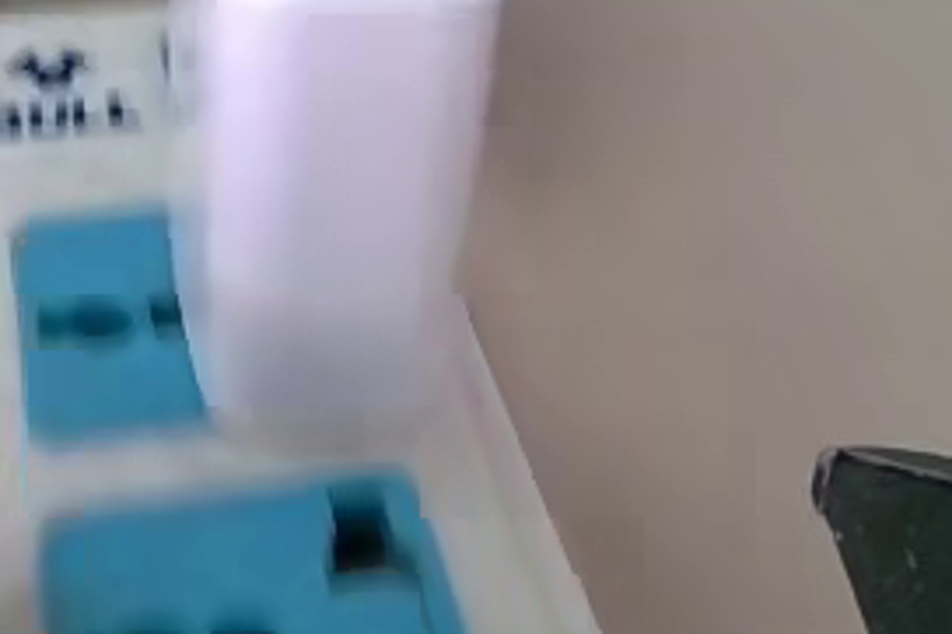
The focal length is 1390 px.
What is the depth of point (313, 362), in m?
0.134
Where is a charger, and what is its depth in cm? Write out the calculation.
Location: (327, 106)
Edge pixels: (195, 100), (489, 95)
Span in the image = sqrt((489 - 195)**2 + (100 - 95)**2) = 294 px
Actual span ~ 2.5 cm
Distance from the camera = focal length * actual span / span in the image = 1390 * 2.5 / 294 = 11.8 cm
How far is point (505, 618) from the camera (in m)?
0.127
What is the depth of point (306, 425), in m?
0.138
